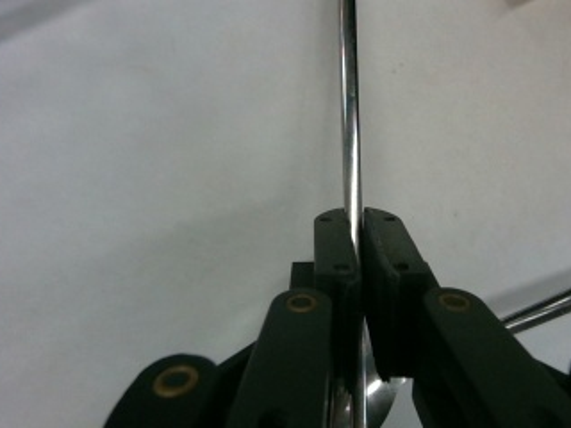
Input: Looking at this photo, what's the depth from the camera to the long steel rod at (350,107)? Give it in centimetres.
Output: 12.9 cm
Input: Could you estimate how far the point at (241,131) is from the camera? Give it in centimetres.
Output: 13.1 cm
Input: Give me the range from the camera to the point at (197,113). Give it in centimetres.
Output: 13.0 cm
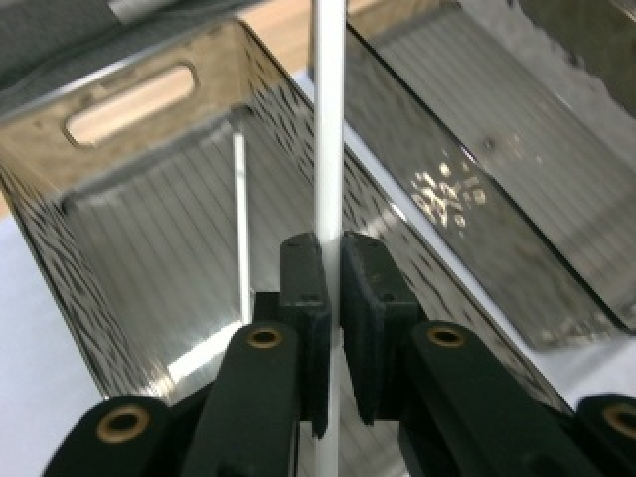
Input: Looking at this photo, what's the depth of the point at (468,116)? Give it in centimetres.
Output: 32.6 cm
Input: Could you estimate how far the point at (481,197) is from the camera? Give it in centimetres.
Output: 23.0 cm
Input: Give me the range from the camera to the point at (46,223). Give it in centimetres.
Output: 22.7 cm
